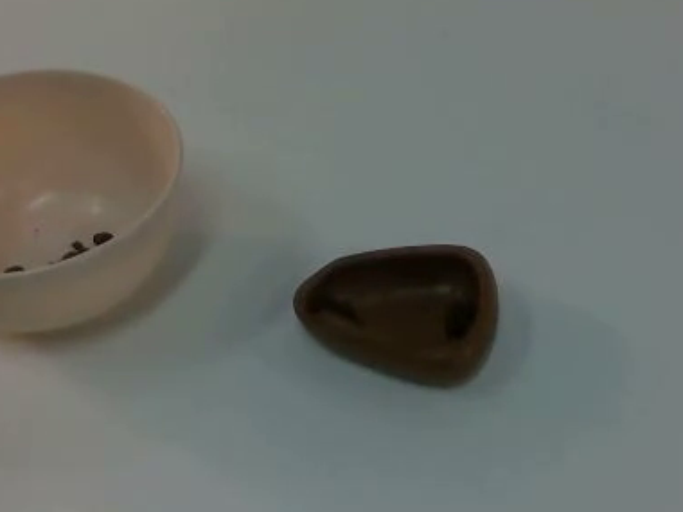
(1) I need the length of the cup at (401, 311).
A. 3.7 inches
B. 7.5 inches
C. 1.8 inches
Solution: A. 3.7 inches
